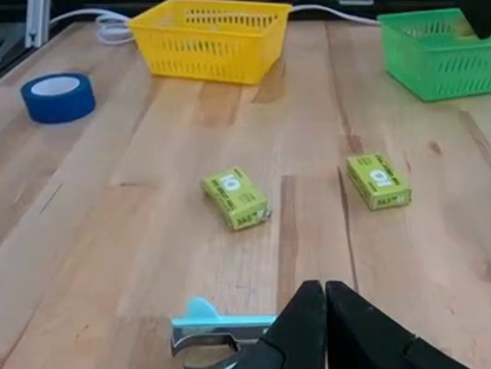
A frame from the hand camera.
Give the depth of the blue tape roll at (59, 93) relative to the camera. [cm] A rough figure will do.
40

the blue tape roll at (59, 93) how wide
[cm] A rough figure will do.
6

